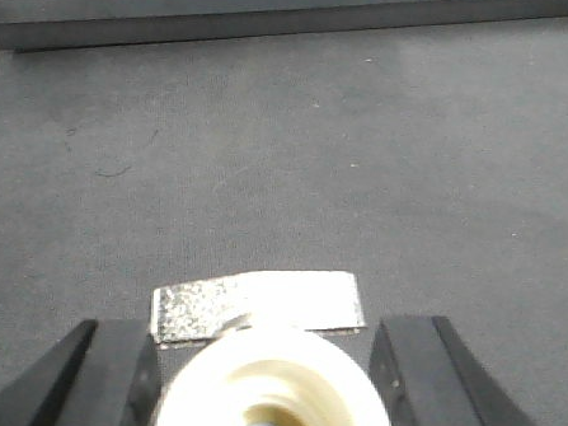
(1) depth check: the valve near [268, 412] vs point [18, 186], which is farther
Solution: point [18, 186]
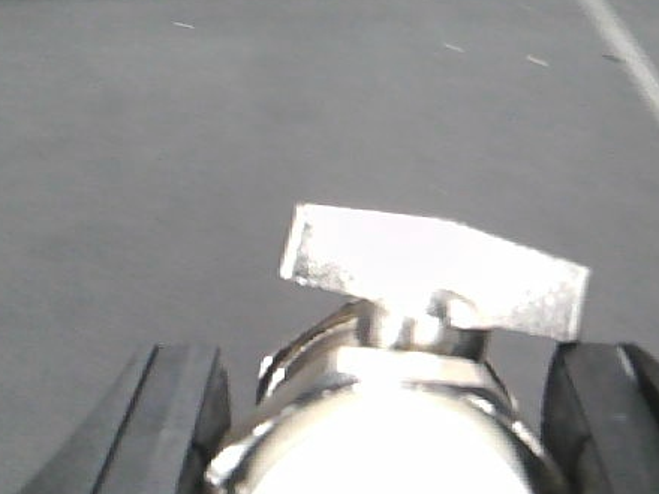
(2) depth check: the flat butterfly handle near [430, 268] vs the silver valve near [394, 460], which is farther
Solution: the flat butterfly handle
